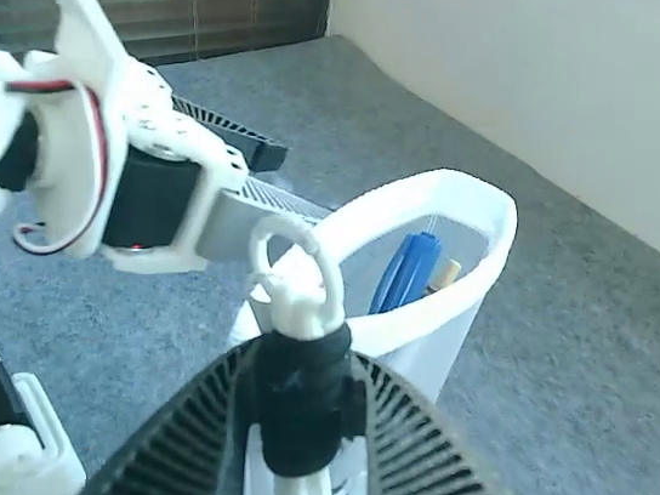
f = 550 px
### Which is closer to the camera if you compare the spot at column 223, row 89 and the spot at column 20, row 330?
spot at column 20, row 330

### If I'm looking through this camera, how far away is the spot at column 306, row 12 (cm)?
81

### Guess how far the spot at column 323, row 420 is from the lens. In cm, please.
11

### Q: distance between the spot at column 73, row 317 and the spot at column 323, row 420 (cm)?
30

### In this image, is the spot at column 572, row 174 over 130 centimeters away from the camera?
no

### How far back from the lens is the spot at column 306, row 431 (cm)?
11

